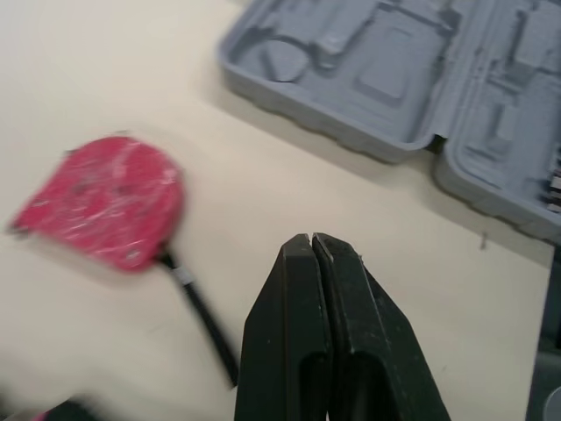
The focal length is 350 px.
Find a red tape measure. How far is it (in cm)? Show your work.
Pixel: (101, 199)
Endpoints: (83, 253), (130, 137)
Size in pixels = √((130 − 83)² + (253 − 137)²) = 125 px
Physical size ≈ 5.7 cm
Distance = focal length × physical size ÷ size in pixels = 350 × 5.7 ÷ 125 = 16.0 cm
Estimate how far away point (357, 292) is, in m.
0.068
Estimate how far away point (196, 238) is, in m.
0.167
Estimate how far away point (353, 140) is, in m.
0.179
